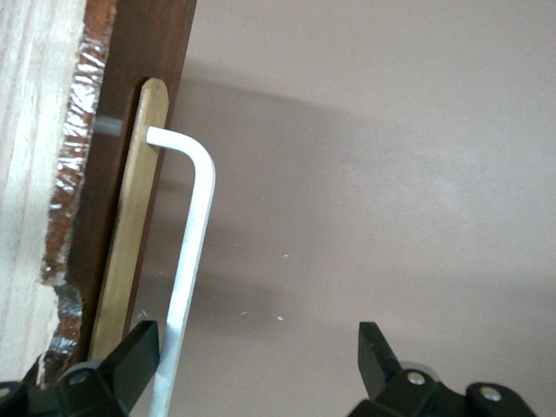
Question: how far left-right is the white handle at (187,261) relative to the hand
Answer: 3.0 centimetres left

